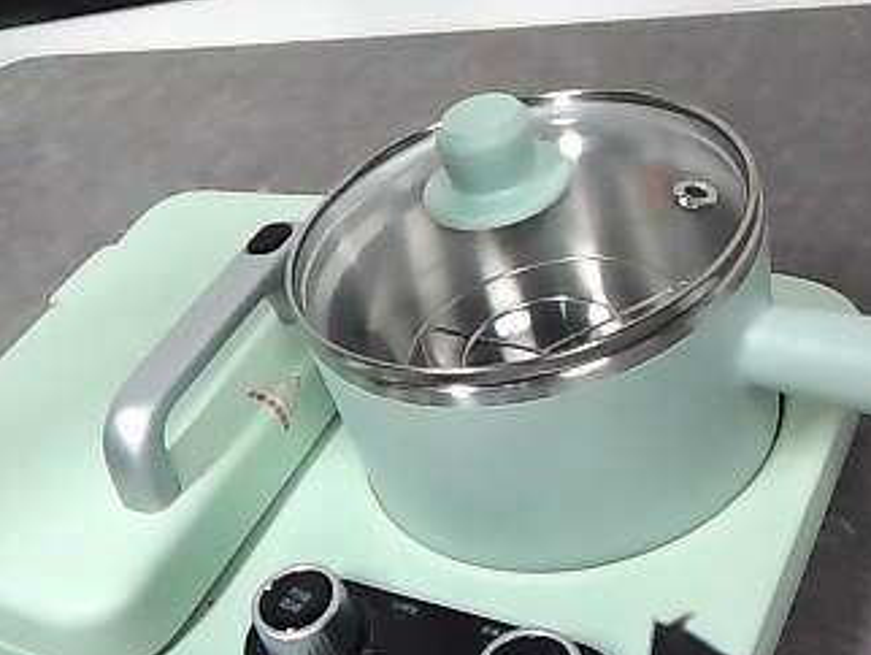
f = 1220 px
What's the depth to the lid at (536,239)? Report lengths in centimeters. about 38.9 centimeters
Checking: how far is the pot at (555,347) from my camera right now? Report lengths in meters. about 0.371 meters
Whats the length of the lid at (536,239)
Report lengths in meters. about 0.152 meters
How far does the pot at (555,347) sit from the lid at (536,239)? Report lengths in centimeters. about 3.9 centimeters
